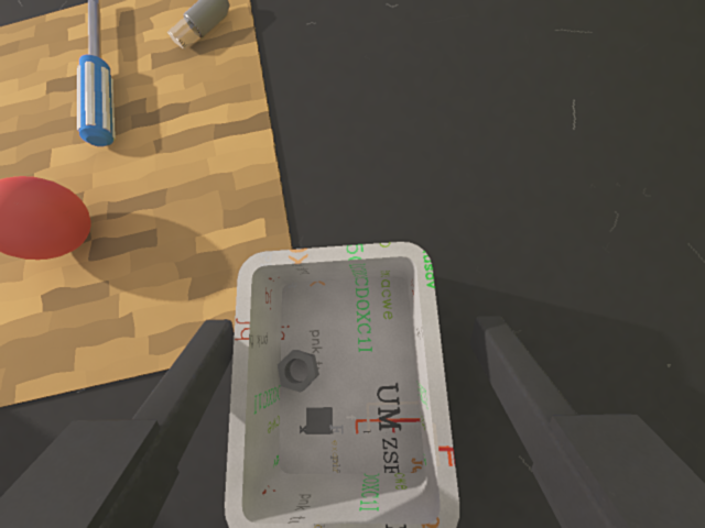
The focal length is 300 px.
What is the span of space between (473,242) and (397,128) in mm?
81

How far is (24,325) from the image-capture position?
0.164 meters

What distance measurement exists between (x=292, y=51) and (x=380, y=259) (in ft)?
0.558

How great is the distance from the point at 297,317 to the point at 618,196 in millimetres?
175

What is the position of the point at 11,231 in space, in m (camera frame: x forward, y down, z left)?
(0.137, -0.015, 0.157)

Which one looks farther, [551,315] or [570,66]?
[570,66]

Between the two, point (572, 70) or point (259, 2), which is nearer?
point (572, 70)

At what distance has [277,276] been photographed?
5.34 inches

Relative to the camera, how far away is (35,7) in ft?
0.768

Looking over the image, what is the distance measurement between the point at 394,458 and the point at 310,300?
0.260 feet

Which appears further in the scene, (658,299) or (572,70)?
(572,70)

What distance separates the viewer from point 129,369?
0.499 feet

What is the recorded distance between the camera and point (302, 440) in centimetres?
13.3

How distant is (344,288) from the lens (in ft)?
0.489

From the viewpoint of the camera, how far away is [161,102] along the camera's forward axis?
195mm

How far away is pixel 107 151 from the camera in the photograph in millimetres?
189

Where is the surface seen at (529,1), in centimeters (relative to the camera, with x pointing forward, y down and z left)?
(19.0, -16.7, -11.3)
